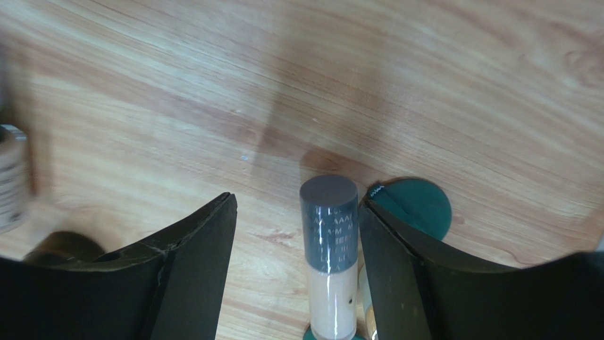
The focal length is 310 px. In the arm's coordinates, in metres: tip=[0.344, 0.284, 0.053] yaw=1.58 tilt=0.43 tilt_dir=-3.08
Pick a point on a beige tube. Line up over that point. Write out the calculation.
Beige tube: at (328, 233)
Where the gripper would land: (297, 197)
Offset right in the image ≈ 0.016 m
Offset up in the image ≈ -0.013 m
Image right, in the arm's axes = (cos(yaw), sin(yaw)) = (cos(1.58), sin(1.58)) = (-0.009, 1.000)
Image up, in the arm's axes = (-sin(yaw), cos(yaw)) = (-1.000, -0.009)
Move = offset right * image right + offset up * image up = 0.016 * (-0.009, 1.000) + (-0.013) * (-1.000, -0.009) = (0.013, 0.016) m
Goal = tip + move = (0.344, 0.284) + (0.013, 0.016) = (0.357, 0.300) m
Distance to move = sqrt(0.013^2 + 0.016^2) = 0.021 m
Already lined up (within 0.02 m)? 0.021 >= 0.02, so no
